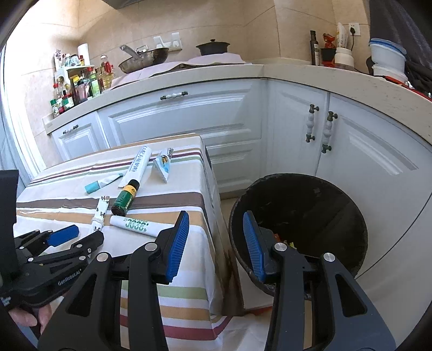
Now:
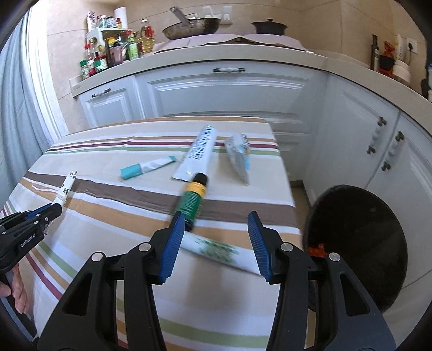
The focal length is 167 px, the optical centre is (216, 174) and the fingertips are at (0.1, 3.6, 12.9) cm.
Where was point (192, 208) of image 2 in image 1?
[122, 199]
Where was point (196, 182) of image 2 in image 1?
[128, 185]
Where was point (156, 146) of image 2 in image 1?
[111, 168]
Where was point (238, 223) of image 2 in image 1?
[155, 208]
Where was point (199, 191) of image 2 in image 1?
[130, 190]
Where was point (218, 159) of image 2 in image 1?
[151, 170]
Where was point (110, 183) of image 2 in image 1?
[79, 198]
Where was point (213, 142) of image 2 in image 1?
[148, 159]
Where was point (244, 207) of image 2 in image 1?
[161, 198]
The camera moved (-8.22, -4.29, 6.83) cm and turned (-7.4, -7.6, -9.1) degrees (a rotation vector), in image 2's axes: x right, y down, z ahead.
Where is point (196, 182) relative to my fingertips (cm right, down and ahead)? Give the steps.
Match in image 1: (128, 185)
Lens distortion: too large to triangulate
Estimated depth ≈ 18.3 cm
Right of the camera ≈ -2.3 cm
Down from the camera ≈ 1.0 cm
Offset = (right, down, depth) − fingertips = (-2.3, 1.0, 18.3) − (0.1, 3.6, 12.9) = (-2.4, -2.6, 5.4) cm
If I closed now, would that point be between the fingertips? no
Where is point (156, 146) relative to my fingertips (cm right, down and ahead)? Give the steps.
Match in image 1: (111, 168)
Lens distortion: too large to triangulate
Estimated depth ≈ 29.2 cm
Right of the camera ≈ -11.2 cm
Down from the camera ≈ -5.2 cm
Offset = (right, down, depth) − fingertips = (-11.2, -5.2, 29.2) − (0.1, 3.6, 12.9) = (-11.3, -8.8, 16.3) cm
If I closed now, would that point be between the fingertips? no
